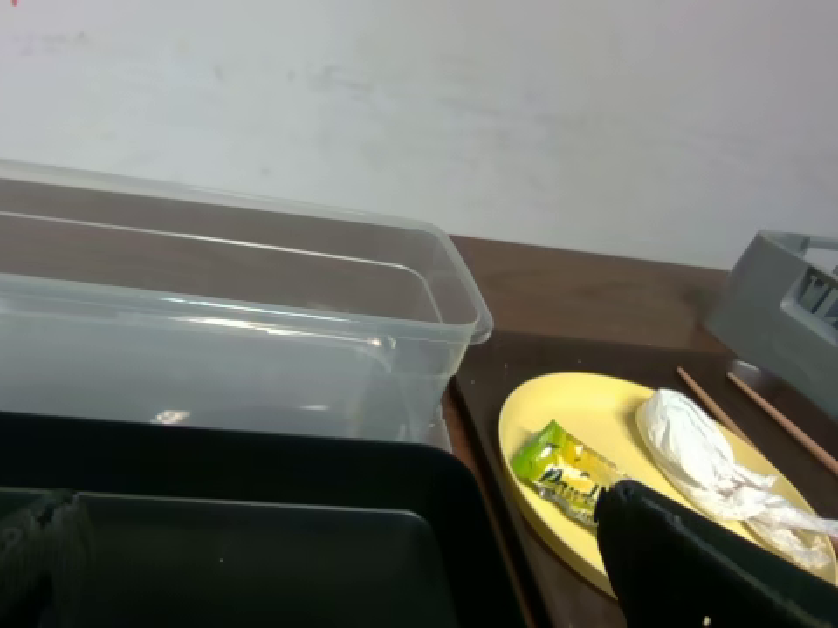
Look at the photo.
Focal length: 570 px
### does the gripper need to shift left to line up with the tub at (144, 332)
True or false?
True.

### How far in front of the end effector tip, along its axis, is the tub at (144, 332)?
Around 0.167 m.

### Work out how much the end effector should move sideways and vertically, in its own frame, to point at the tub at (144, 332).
Left 0.092 m and down 0.054 m.

